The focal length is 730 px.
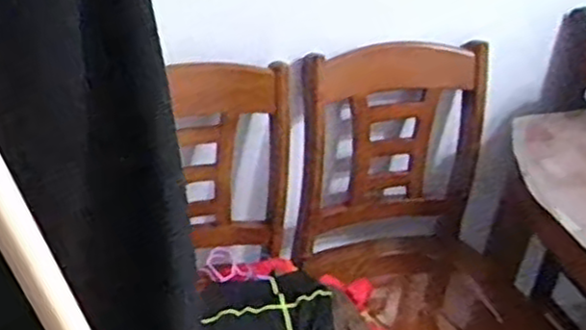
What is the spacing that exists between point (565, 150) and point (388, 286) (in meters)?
0.527

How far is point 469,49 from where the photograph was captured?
1477 millimetres

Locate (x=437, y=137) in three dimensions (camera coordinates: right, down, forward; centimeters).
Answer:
(29.3, -5.6, 156.2)

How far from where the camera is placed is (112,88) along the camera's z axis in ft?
1.379

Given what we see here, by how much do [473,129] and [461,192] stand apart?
0.543 feet

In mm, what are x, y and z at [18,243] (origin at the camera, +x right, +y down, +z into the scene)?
(-119, 34, 306)

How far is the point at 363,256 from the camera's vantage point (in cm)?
173.7

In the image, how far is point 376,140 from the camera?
1.572 m

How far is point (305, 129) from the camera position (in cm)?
150.7

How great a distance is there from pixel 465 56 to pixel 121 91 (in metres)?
1.136

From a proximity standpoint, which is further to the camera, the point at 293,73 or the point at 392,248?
the point at 392,248

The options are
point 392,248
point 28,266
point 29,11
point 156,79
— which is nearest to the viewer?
point 28,266

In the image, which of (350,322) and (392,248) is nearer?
(350,322)

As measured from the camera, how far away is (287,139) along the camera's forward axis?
1481mm

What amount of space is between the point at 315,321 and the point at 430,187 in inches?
17.64

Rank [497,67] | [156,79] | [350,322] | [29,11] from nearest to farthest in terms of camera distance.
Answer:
1. [29,11]
2. [156,79]
3. [350,322]
4. [497,67]

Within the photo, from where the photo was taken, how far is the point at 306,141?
1517mm

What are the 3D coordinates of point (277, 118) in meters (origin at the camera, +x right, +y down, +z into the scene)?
(-0.032, -0.091, 1.459)

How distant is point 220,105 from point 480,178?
0.570m

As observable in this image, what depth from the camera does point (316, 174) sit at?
62.73 inches

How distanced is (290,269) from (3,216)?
1.230 meters

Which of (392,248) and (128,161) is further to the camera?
(392,248)

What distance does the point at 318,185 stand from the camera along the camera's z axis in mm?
1613
